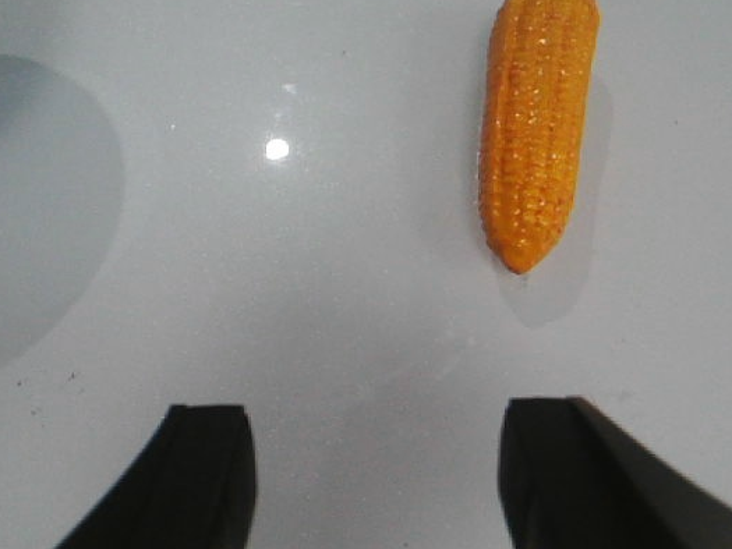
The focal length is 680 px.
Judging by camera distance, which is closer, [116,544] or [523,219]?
[116,544]

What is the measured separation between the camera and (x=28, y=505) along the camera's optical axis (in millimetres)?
277

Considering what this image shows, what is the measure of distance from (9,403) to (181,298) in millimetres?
83

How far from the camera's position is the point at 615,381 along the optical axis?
0.277 m

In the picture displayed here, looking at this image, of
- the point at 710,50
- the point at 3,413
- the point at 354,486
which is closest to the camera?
the point at 354,486

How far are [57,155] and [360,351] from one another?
17.9cm

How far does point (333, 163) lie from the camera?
32.3 centimetres

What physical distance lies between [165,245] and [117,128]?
71 millimetres

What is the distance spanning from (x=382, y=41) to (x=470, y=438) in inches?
7.85

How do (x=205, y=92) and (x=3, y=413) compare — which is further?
(x=205, y=92)

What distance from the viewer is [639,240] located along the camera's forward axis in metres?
0.298

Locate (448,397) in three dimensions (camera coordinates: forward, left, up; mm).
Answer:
(280, -33, -50)

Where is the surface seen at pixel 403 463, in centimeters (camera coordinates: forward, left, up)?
(27.2, -1.5, -7.4)

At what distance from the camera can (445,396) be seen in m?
0.280

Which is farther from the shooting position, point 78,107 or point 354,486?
point 78,107

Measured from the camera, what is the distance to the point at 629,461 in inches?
3.54

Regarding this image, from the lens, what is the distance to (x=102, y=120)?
0.340m

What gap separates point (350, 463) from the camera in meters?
0.274

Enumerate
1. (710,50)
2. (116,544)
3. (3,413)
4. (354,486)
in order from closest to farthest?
(116,544) → (354,486) → (3,413) → (710,50)

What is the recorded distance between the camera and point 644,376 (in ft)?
0.910

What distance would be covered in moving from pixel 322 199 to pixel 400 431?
111mm

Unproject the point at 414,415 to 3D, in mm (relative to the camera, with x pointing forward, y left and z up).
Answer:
(278, -20, -57)

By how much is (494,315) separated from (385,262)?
52 mm
